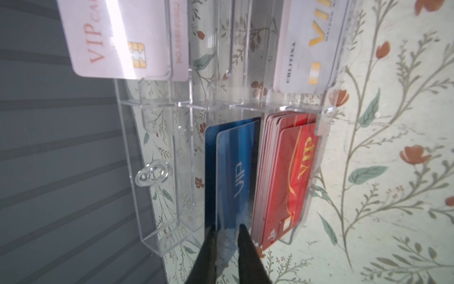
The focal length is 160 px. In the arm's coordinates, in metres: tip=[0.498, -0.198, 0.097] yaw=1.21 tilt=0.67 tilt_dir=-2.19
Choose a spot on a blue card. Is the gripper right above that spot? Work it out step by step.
Blue card: at (236, 172)
Spot straight below the gripper: (232, 226)
Offset right in the image ≈ -0.005 m (measured parallel to the ground, though from here the point appears right of the landing spot)
Offset up in the image ≈ 0.029 m
Image right, in the arm's axes = (cos(yaw), sin(yaw)) = (cos(1.21), sin(1.21)) = (0.353, 0.936)
Image up, in the arm's axes = (-sin(yaw), cos(yaw)) = (-0.936, 0.353)
Move = offset right · image right + offset up · image up = -0.005 · (0.353, 0.936) + 0.029 · (-0.936, 0.353) = (-0.029, 0.006) m
New position = tip + move = (0.498, -0.198) + (-0.029, 0.006) = (0.469, -0.192) m
Length of the move = √((-0.029)² + 0.006²) = 0.030 m
Lined up (within 0.02 m)? 0.030 ≥ 0.02, so no
